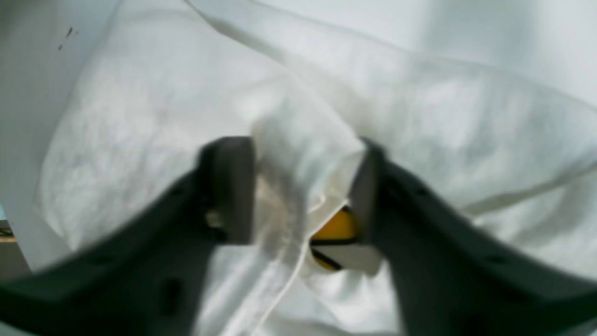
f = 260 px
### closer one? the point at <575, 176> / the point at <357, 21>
The point at <575, 176>

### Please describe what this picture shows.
A close-up view shows blurry dark gripper fingers at a rumpled white cloth, with a small yellow and black item partly visible among the folds.

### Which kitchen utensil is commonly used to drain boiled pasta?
A colander

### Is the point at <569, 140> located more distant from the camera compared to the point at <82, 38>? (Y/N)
N

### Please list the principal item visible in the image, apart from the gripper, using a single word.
Cloth

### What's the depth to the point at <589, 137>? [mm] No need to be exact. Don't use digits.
One hundred twelve millimetres

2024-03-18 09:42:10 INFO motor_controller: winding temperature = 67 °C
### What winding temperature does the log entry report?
The log entry reports a winding temperature of 67 °C.

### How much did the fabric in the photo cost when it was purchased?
The photo cannot show that.

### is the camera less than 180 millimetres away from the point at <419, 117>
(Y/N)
Y

